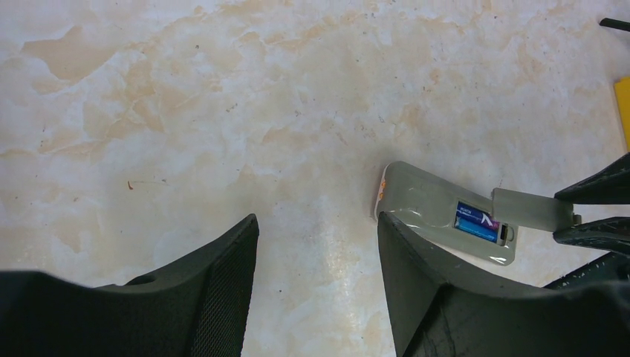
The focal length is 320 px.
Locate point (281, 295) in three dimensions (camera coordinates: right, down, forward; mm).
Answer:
(-25, 75, 206)

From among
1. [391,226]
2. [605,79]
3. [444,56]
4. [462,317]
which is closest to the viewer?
[462,317]

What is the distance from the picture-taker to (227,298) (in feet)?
0.309

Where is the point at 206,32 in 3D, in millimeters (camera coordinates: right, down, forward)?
(-75, -96, 210)

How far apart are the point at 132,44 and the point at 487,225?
0.914 feet

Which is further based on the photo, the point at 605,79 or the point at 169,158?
the point at 605,79

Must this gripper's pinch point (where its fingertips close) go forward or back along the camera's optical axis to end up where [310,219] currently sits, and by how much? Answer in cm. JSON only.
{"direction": "forward", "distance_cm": 7.1}

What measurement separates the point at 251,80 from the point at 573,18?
1.273 ft

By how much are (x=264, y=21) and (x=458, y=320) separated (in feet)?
0.734

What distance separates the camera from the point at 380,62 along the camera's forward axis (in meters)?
0.258

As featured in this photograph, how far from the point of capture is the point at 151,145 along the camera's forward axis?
19.0 centimetres

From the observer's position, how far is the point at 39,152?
16.9cm

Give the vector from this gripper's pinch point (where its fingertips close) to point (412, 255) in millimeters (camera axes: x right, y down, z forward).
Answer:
(27, 4, -54)

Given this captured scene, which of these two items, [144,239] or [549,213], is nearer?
[144,239]

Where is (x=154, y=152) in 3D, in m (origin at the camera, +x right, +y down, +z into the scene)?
(-0.098, -0.015, 0.190)

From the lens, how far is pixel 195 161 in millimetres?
197

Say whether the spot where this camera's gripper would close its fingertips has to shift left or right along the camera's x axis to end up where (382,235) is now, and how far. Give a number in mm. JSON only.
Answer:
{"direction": "right", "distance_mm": 26}

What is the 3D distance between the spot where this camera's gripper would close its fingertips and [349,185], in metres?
0.089

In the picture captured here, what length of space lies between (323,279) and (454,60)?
8.78 inches

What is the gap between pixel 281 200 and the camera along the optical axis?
8.44 inches

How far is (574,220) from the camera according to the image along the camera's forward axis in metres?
0.220

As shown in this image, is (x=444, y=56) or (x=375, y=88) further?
(x=444, y=56)

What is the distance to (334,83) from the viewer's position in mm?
240

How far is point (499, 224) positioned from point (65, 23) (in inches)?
12.75

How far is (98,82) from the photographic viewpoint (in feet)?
0.601

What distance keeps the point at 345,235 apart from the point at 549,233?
0.715 feet

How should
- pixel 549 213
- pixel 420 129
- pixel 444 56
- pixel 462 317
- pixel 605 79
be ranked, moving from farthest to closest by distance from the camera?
1. pixel 605 79
2. pixel 444 56
3. pixel 420 129
4. pixel 549 213
5. pixel 462 317
